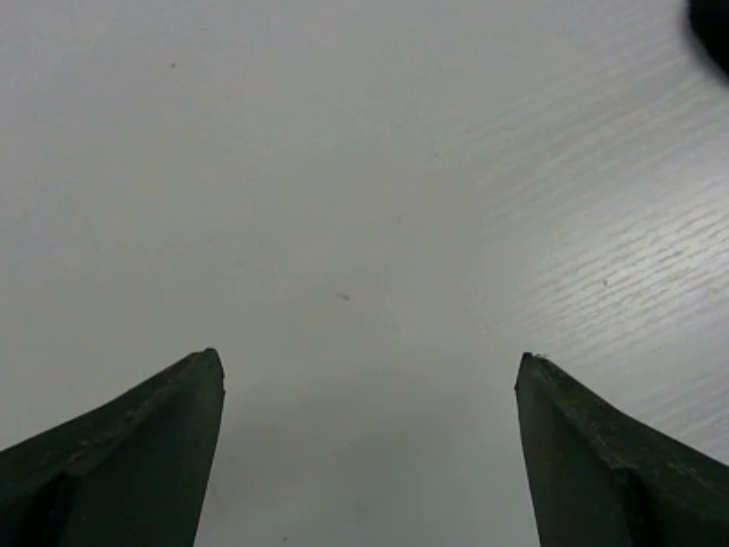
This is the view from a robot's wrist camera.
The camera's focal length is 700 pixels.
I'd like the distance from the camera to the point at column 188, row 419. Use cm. 12.9
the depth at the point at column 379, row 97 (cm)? 24.8
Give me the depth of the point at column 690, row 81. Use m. 0.230
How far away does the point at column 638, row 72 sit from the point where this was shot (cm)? 23.3
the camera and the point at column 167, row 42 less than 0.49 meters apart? Yes
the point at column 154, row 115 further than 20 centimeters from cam Yes
